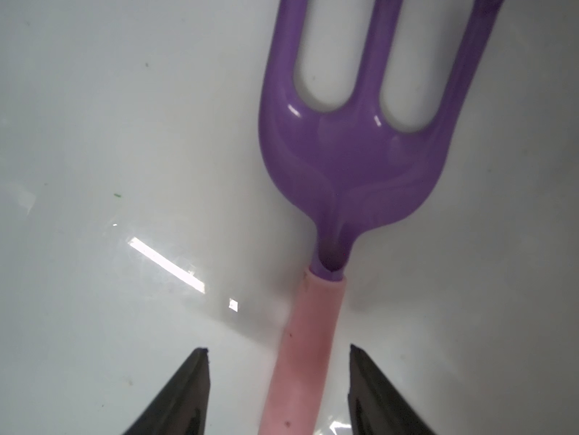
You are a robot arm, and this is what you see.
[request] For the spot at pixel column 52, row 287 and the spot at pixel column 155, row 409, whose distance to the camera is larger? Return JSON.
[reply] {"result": "spot at pixel column 52, row 287"}
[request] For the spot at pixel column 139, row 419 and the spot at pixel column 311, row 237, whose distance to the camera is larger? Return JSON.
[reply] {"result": "spot at pixel column 311, row 237"}
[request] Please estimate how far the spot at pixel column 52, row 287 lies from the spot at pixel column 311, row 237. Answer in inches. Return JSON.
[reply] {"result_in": 4.4}
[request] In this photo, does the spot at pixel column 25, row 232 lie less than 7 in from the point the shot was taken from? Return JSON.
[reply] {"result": true}
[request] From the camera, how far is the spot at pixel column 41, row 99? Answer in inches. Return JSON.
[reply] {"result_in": 3.1}
